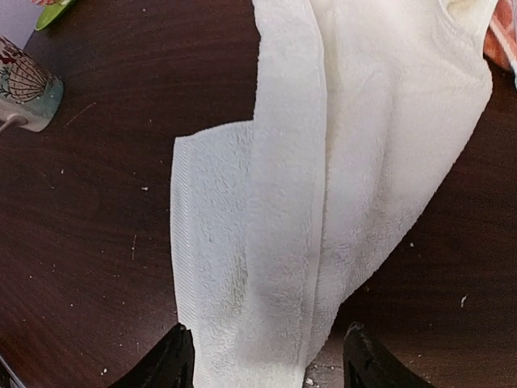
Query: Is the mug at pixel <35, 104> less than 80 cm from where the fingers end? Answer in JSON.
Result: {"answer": true}
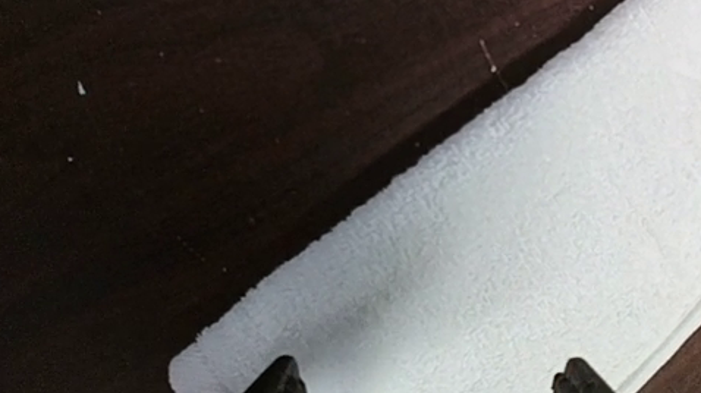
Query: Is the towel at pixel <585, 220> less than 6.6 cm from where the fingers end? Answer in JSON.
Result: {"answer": false}
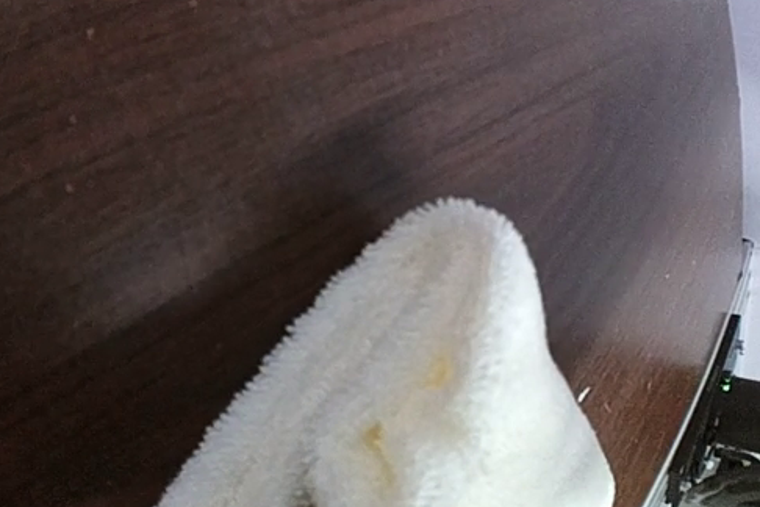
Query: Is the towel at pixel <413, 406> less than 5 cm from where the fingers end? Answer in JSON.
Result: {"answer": true}
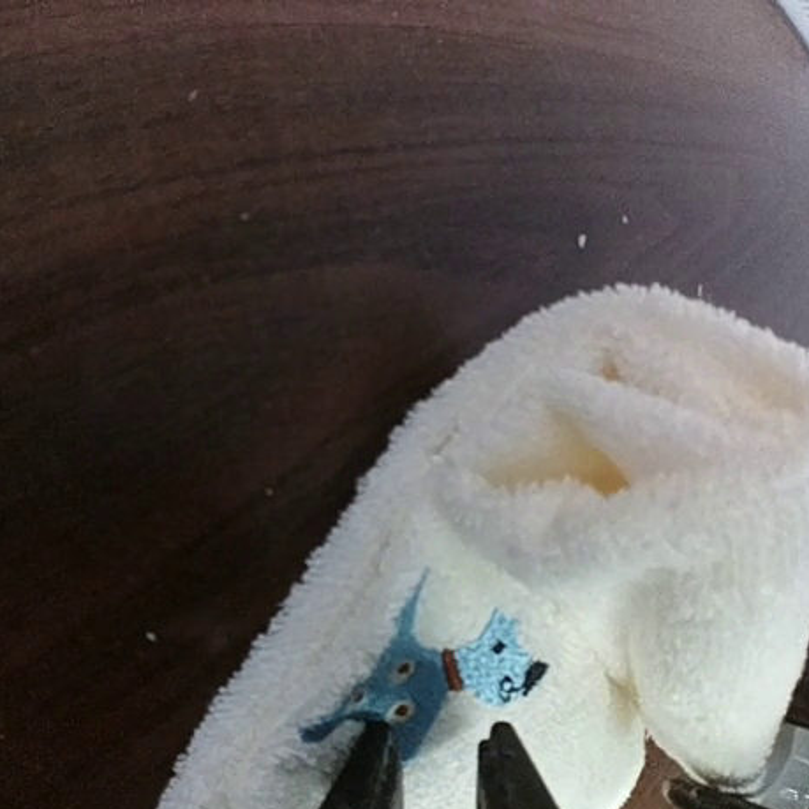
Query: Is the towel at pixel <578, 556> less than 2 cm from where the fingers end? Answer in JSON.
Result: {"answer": false}
